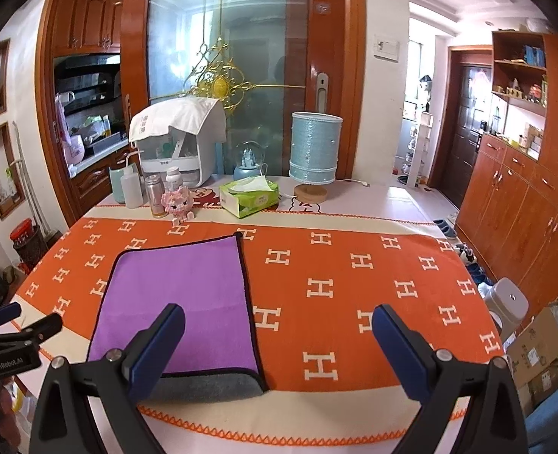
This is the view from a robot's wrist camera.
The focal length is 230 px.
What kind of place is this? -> A home dining area
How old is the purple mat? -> I can't tell its age from the photo.
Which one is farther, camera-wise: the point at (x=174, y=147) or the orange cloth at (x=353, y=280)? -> The point at (x=174, y=147) sits farther back.
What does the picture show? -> A robot gripper's dark jaws reach over a table with an orange patterned tablecloth and a purple mat, with a tissue box, containers and a cloth-covered appliance at the far end and wooden cabinets around the room.
